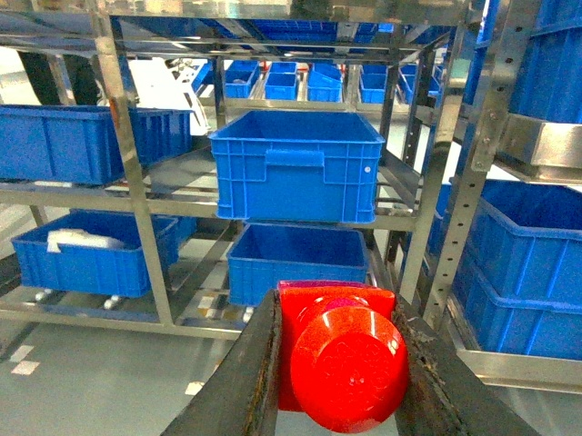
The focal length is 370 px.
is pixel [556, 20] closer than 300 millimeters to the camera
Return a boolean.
False

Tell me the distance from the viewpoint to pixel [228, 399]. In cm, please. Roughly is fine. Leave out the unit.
6

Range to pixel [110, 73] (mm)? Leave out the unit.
710

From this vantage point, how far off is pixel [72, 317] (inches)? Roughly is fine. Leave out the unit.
43

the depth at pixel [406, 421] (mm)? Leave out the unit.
76

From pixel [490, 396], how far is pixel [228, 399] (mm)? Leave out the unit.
46

